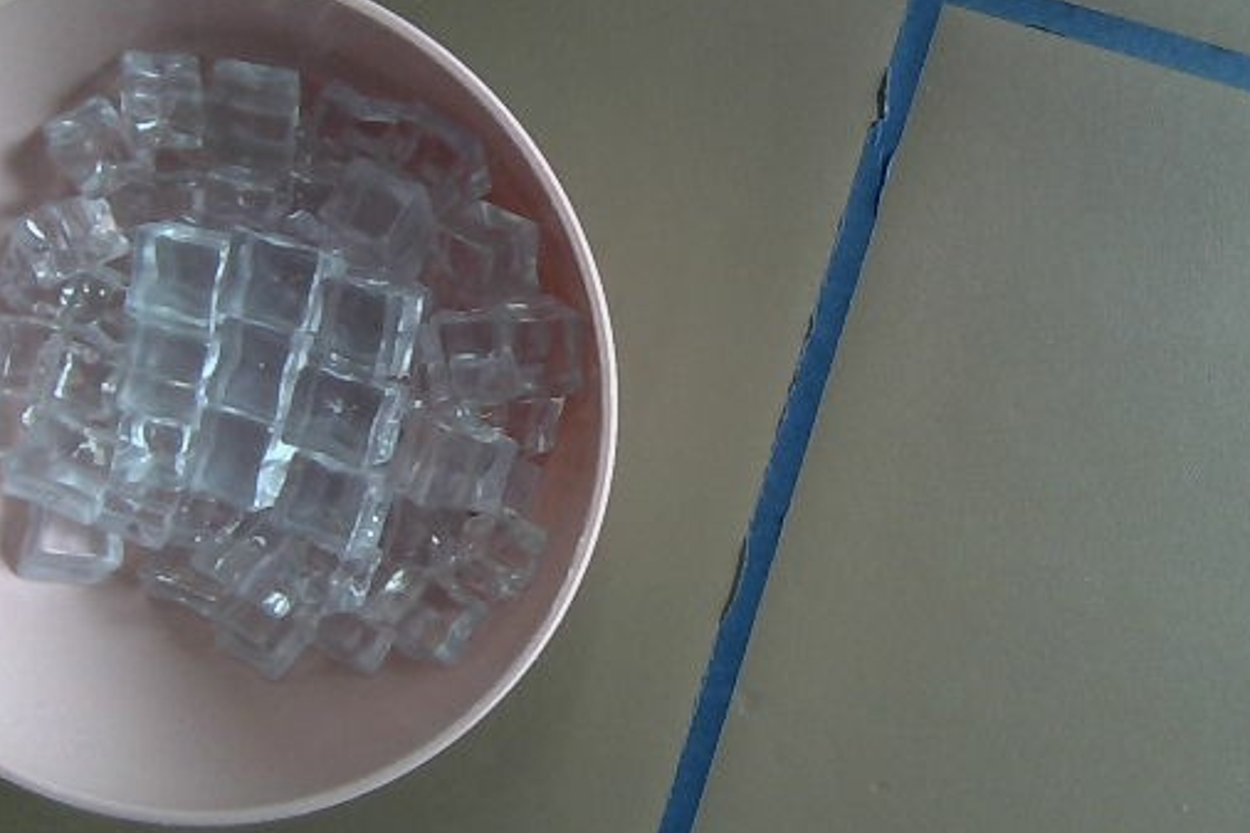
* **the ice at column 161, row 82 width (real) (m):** 0.02
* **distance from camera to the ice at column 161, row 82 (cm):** 30
